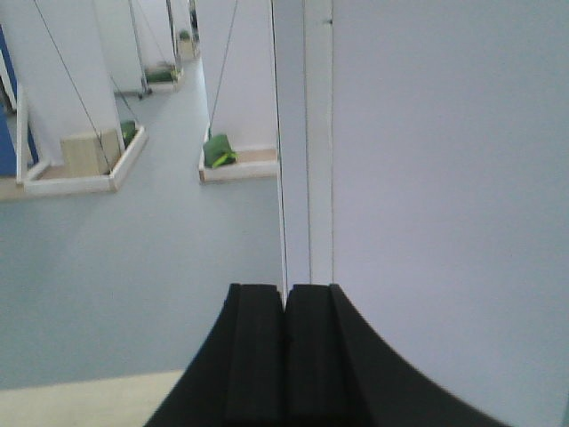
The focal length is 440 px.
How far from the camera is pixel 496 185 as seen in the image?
0.542 metres

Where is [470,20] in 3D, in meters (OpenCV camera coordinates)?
(0.189, -0.184, 0.458)

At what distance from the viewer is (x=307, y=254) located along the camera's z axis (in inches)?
21.64

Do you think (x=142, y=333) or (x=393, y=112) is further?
(x=142, y=333)

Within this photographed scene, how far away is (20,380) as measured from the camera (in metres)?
1.408

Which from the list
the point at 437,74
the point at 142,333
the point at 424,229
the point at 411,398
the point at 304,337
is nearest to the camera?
the point at 411,398

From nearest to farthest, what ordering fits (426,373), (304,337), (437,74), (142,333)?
(304,337) → (437,74) → (426,373) → (142,333)

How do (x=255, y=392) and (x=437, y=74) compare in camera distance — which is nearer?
(x=255, y=392)

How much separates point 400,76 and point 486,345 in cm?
42.0

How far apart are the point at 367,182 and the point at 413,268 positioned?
144mm

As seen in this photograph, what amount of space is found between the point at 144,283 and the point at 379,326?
143.1cm

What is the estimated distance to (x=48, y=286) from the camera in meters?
1.892

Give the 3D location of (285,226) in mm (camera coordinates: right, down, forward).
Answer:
(0, 32, 526)

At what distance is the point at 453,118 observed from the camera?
1.649 ft

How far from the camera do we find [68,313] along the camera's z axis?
1707 mm

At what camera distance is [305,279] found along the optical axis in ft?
1.858

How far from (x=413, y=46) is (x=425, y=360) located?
1.465 feet

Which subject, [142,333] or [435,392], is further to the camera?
[142,333]

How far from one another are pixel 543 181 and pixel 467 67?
0.590 ft

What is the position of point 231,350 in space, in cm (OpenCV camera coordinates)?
(-1.1, 3.0, 8.7)

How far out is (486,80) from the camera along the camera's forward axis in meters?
0.485

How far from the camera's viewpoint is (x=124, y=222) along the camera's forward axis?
239.0 cm

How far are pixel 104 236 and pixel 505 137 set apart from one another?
211.9cm
